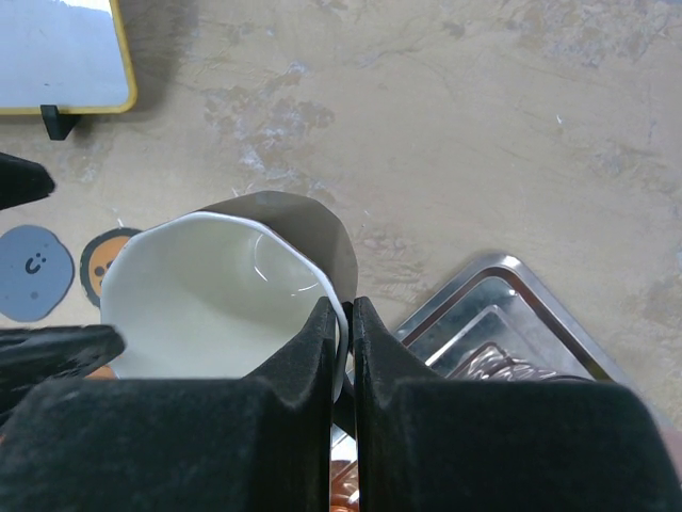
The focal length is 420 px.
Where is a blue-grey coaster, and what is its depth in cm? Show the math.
Position in the image: (36, 266)
Opposite edges: (37, 226), (37, 320)
Size in the image = 320 - 226 = 94 px
Physical size: about 8.9 cm
Distance = focal length * physical size / size in the image = 420 * 8.9 / 94 = 39.8 cm
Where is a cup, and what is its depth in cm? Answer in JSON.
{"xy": [209, 290], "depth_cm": 17.9}
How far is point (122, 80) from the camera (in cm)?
36.9
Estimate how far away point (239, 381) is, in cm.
3.5
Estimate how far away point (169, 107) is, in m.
0.408
